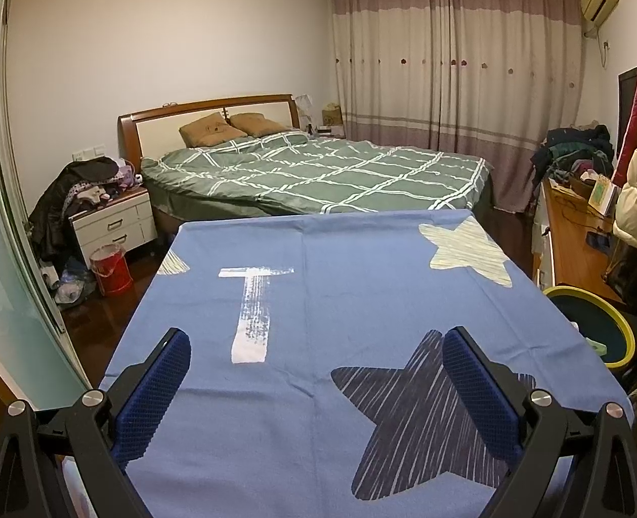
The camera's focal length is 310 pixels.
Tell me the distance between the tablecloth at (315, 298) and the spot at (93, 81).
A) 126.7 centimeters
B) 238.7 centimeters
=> B) 238.7 centimeters
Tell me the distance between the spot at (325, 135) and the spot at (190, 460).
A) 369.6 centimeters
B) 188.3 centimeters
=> A) 369.6 centimeters
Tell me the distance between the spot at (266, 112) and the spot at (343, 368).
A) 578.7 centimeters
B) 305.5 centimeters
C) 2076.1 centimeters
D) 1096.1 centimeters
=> B) 305.5 centimeters
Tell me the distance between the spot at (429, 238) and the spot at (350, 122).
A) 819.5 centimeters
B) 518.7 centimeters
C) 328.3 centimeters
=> C) 328.3 centimeters
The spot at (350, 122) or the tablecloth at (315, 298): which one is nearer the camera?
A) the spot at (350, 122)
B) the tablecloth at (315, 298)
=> B) the tablecloth at (315, 298)
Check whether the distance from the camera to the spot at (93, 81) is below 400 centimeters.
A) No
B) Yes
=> B) Yes
